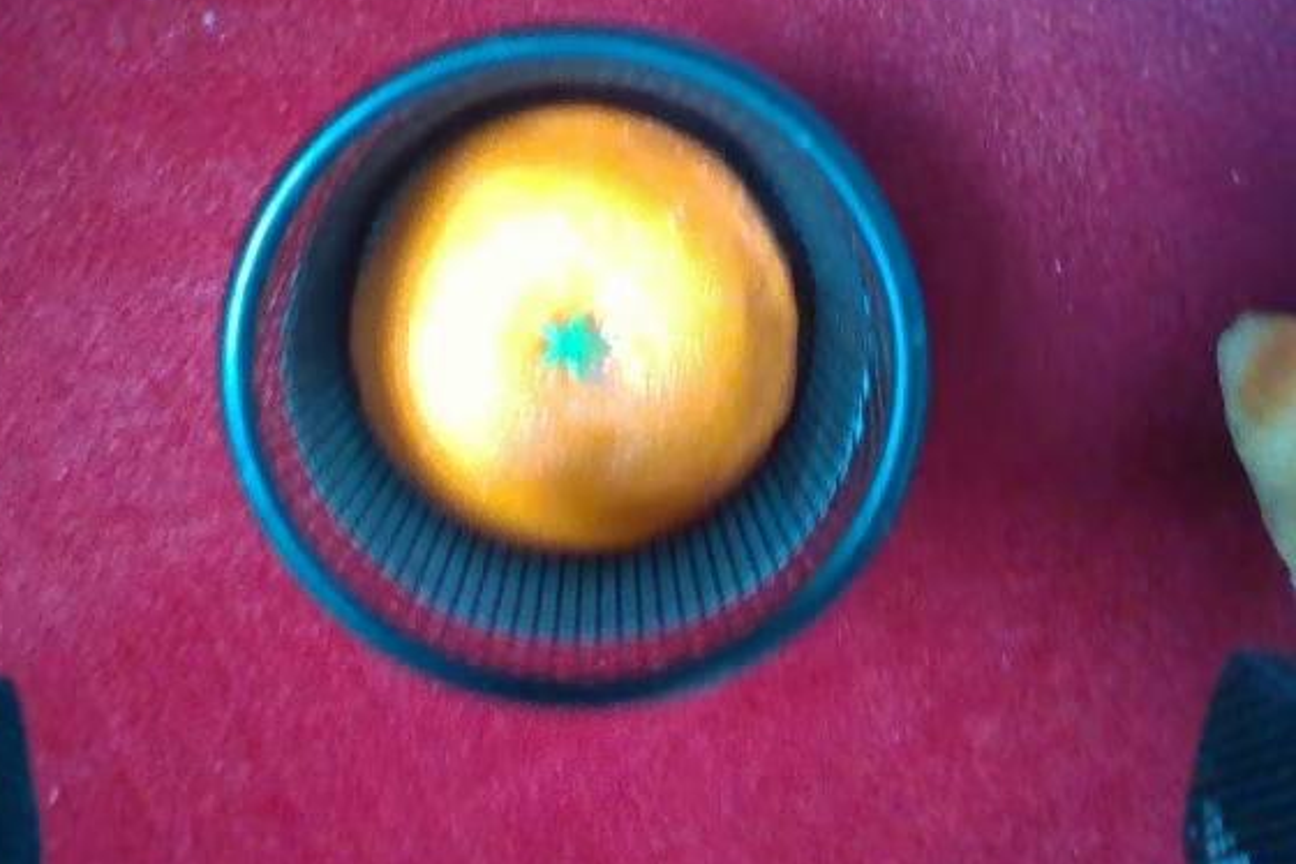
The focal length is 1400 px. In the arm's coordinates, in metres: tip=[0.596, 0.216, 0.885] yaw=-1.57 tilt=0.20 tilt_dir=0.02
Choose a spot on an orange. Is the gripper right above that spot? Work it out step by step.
Orange: pixel (574, 313)
Where the gripper would land: (591, 493)
Gap right in the picture ≈ -0.003 m
Gap up in the picture ≈ 0.028 m
Picture right, in the arm's axes = (cos(yaw), sin(yaw)) = (cos(-1.57), sin(-1.57)) = (0.001, -1.000)
Picture up, in the arm's axes = (-sin(yaw), cos(yaw)) = (1.000, 0.001)
Move = gap right × picture right + gap up × picture up = -0.003 × (0.001, -1.000) + 0.028 × (1.000, 0.001) = (0.028, 0.003) m
Target = tip + move = (0.596, 0.216) + (0.028, 0.003) = (0.624, 0.219) m
Length of the move = √(0.028² + 0.003²) = 0.028 m
Lined up (within 0.02 m)? 0.028 ≥ 0.02, so no
